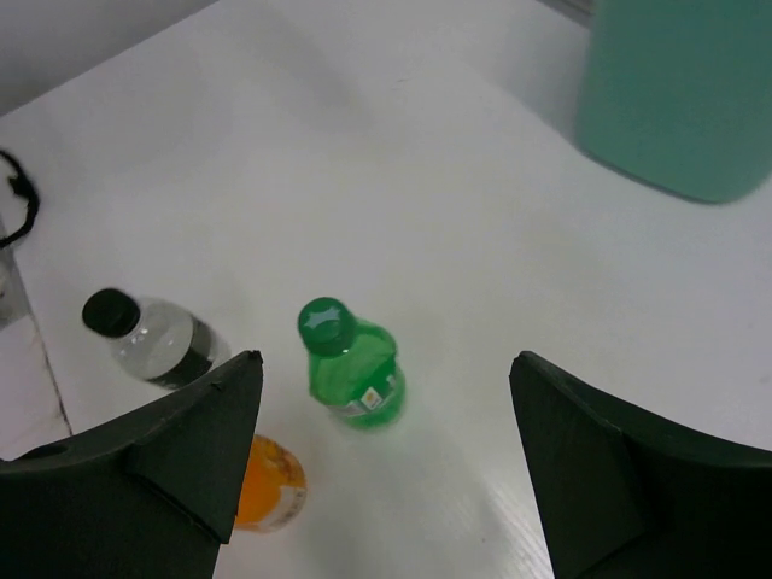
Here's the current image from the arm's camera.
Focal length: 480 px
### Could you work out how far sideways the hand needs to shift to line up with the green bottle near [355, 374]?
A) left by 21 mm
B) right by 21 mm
A) left by 21 mm

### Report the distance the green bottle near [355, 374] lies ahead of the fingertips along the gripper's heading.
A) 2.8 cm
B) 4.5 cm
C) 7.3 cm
C) 7.3 cm

